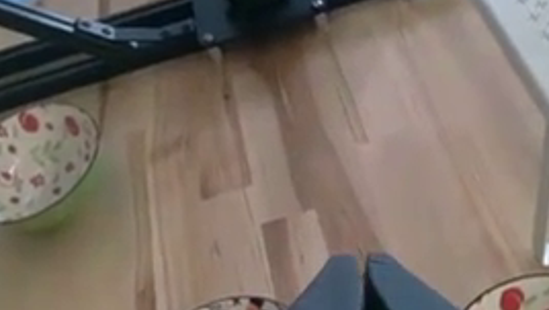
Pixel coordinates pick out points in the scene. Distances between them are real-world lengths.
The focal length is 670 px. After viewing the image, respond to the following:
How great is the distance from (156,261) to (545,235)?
28.5 centimetres

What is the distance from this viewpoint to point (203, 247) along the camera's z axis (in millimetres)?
516

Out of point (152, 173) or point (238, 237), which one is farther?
point (152, 173)

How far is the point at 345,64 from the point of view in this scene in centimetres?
60.5

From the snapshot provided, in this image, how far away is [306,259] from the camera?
487 millimetres

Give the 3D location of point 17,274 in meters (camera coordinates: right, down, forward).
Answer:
(-0.207, 0.096, 0.543)

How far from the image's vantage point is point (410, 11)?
0.627 metres

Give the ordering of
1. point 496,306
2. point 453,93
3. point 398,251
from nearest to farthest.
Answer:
1. point 496,306
2. point 398,251
3. point 453,93

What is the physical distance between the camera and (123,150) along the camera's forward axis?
60.1 centimetres

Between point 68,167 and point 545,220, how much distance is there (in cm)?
39.4

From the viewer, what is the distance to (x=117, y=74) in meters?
0.670

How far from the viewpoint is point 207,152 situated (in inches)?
22.64

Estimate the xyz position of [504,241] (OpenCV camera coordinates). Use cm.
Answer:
(16.1, 6.0, 45.7)

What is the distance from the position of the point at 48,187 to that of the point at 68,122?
0.061m

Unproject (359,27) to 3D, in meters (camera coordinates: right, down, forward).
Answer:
(0.081, -0.120, 0.629)

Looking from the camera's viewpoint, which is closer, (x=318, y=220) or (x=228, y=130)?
(x=318, y=220)

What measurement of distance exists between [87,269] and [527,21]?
37.0 cm

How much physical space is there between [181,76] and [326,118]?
0.527 ft

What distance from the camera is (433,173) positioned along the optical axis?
0.507 meters

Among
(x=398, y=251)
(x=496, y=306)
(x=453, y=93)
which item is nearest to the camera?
(x=496, y=306)

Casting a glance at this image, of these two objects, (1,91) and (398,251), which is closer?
(398,251)

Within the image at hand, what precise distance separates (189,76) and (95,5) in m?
0.179

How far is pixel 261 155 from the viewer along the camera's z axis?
56.1 centimetres
